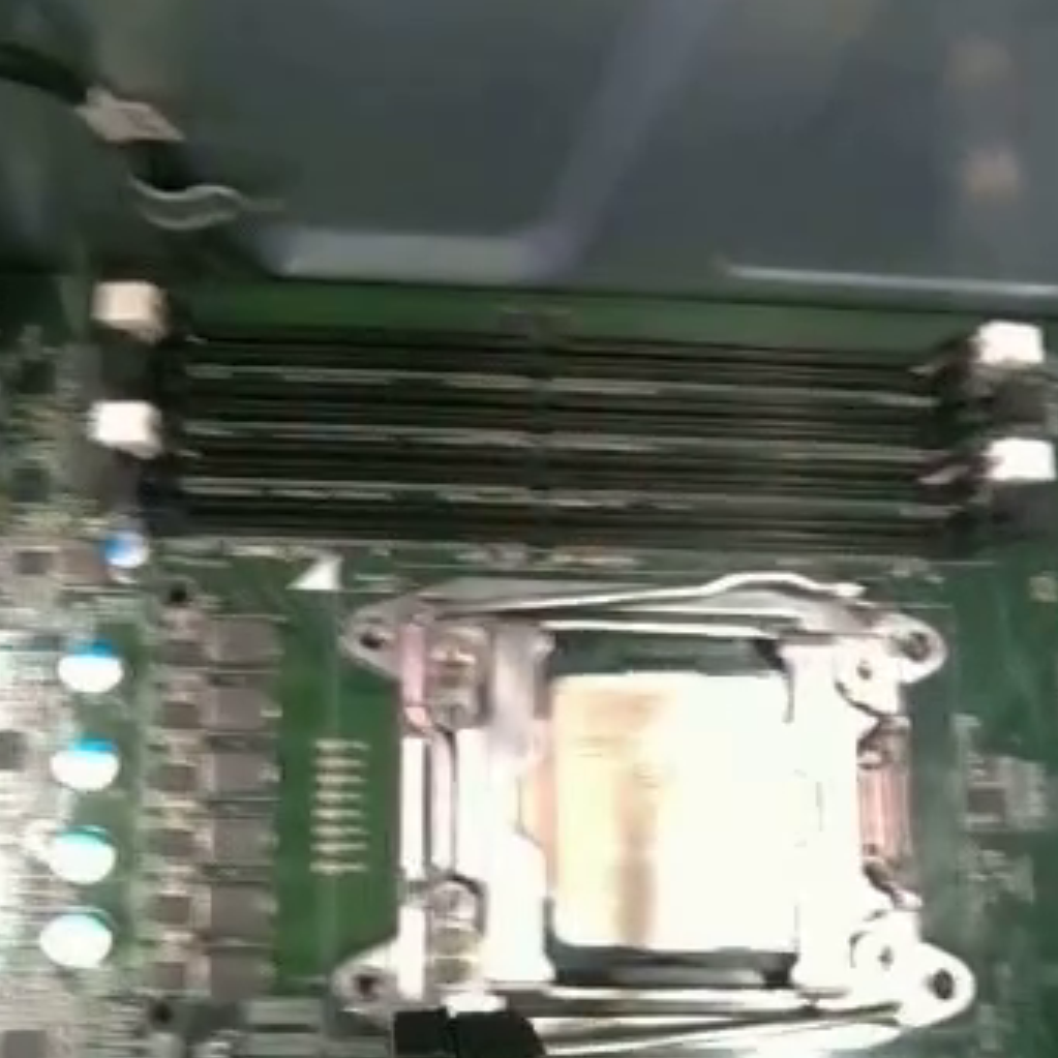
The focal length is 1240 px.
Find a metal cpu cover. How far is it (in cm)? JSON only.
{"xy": [656, 777], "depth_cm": 19.7}
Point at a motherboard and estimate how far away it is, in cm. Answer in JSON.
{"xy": [141, 690], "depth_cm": 20.0}
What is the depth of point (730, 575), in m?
0.21
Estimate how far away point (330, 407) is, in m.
0.21
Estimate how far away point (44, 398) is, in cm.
20.8
